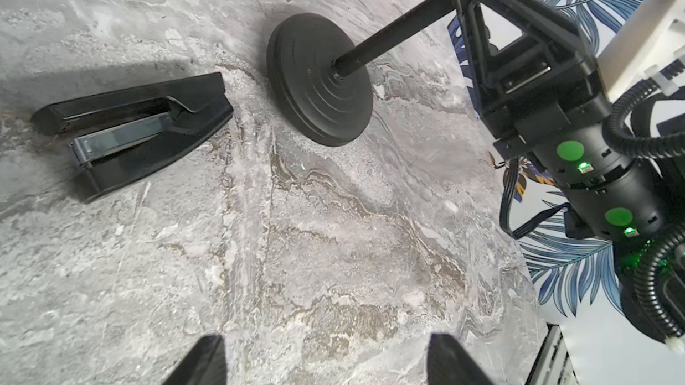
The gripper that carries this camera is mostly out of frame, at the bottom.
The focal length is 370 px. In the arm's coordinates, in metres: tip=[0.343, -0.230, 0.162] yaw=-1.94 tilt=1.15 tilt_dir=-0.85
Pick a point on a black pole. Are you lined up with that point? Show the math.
Black pole: at (435, 6)
Where the gripper would land if lowered vertically: (119, 354)
Gap right in the picture ≈ 0.113 m
Gap up in the picture ≈ 0.204 m
Picture right, in the arm's axes = (cos(yaw), sin(yaw)) = (cos(-1.94), sin(-1.94)) = (-0.361, -0.933)
Picture up, in the arm's axes = (-sin(yaw), cos(yaw)) = (0.933, -0.361)
Move = gap right × picture right + gap up × picture up = 0.113 × (-0.361, -0.933) + 0.204 × (0.933, -0.361) = (0.150, -0.179) m
New position = tip + move = (0.343, -0.230) + (0.150, -0.179) = (0.493, -0.409) m
Distance to move = √(0.150² + (-0.179)²) = 0.234 m
Lined up (within 0.02 m)? 0.234 ≥ 0.02, so no
